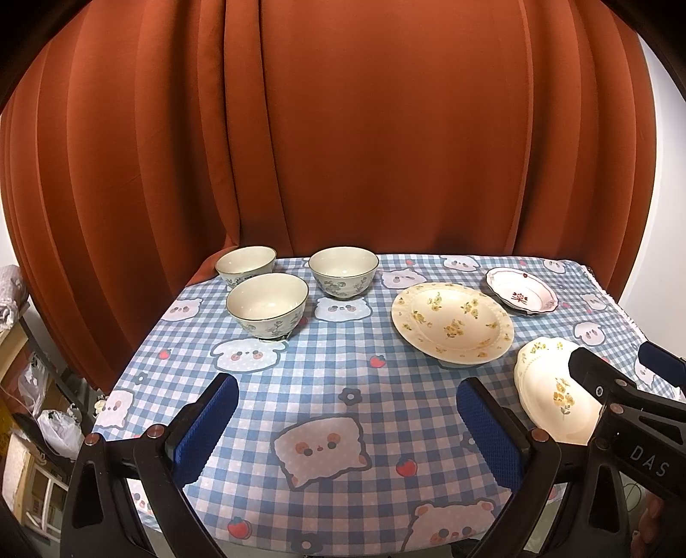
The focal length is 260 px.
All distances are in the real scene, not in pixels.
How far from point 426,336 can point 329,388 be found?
16.4cm

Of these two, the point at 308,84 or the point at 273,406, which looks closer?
the point at 273,406

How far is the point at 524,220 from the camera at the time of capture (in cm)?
60.0

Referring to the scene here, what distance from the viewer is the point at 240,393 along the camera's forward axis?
1.041 ft

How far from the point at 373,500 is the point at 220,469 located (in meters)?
0.17

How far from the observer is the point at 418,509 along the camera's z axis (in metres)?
0.19

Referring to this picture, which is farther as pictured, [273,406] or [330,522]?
[273,406]

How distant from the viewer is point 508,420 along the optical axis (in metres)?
0.07

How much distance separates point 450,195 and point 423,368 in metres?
0.42

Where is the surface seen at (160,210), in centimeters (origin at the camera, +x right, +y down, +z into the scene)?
(-43.7, -21.3, 48.6)

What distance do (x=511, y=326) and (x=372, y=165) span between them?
41.8 cm

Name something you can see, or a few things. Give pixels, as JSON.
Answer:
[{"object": "back bowl", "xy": [245, 266]}]

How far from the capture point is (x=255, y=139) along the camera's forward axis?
1.453ft

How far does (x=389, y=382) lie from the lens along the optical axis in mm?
334

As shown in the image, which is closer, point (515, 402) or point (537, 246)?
point (515, 402)

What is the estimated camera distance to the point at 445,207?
1.876 feet

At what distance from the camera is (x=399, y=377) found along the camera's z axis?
0.34m

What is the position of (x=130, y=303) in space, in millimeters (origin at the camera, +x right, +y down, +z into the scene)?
(-646, 8, 601)
